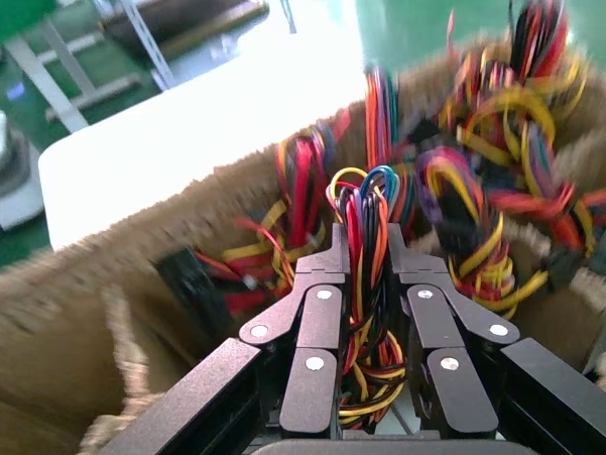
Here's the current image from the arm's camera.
The point at (26, 22) has a depth from the camera of 1.16 meters.
The distance from the camera to the point at (193, 36) is 1.64 meters.
Of the point at (574, 21) and the point at (108, 134), the lower depth value goes to the point at (108, 134).
Looking through the camera, the point at (69, 187) is about 0.79 meters away.
